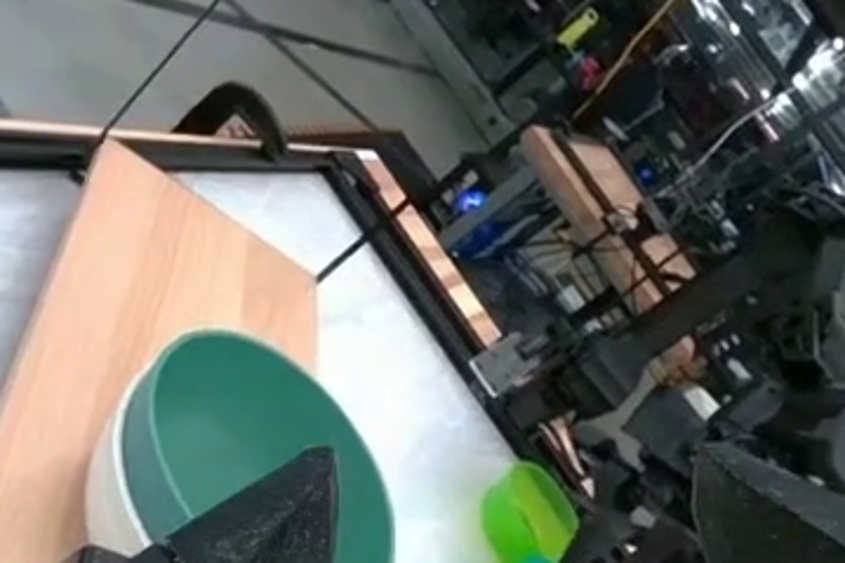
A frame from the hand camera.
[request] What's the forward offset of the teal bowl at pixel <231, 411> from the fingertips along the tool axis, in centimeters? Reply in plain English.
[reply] In the pointing direction, the distance still to close between the jaws and the teal bowl at pixel <231, 411> is 25.2 cm.
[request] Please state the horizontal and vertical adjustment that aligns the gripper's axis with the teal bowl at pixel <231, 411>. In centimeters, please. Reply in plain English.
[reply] The in-plane displacement from the gripper axis to the teal bowl at pixel <231, 411> amounts to 12.1 cm to the left and 10.5 cm down.
